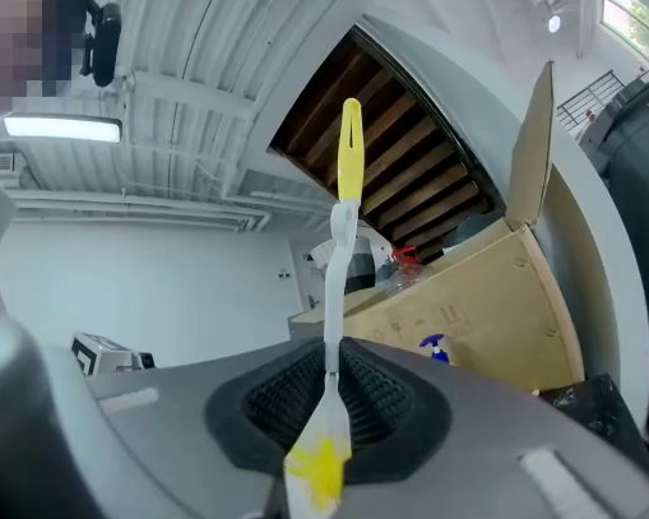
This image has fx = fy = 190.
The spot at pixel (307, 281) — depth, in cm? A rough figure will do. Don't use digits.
Three hundred nine centimetres.
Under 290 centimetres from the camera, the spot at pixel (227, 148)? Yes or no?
Yes.
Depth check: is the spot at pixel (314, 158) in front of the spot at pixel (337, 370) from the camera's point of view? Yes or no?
No.
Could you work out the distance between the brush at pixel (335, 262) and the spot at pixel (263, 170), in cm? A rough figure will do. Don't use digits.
Two hundred twelve centimetres.
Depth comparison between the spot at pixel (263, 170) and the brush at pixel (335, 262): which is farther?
The spot at pixel (263, 170).
